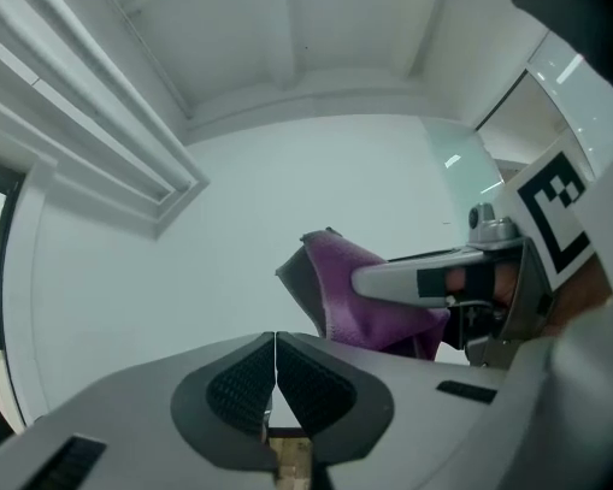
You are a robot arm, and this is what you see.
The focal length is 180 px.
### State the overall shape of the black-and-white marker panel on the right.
It is square.

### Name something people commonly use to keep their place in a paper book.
A bookmark

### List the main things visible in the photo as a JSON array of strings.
["gripper with dark fingertips", "second hand-held gripper", "purple and grey cloth", "black-and-white marker", "white wall", "pipes", "ceiling"]

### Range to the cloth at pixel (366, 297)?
15.3 centimeters.

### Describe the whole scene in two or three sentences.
A gripper with dark, textured fingertips points into a white room with pipes along the upper left. To the right, a second hand-held gripper with a black-and-white square marker is beside a purple and grey cloth. A large blank white wall fills the background.

